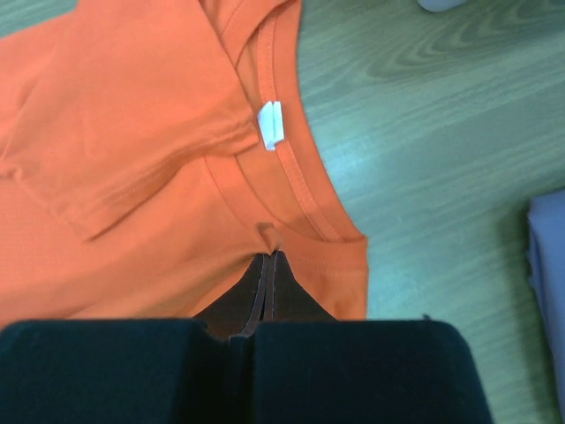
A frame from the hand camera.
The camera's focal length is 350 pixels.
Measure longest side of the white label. 0.033 m
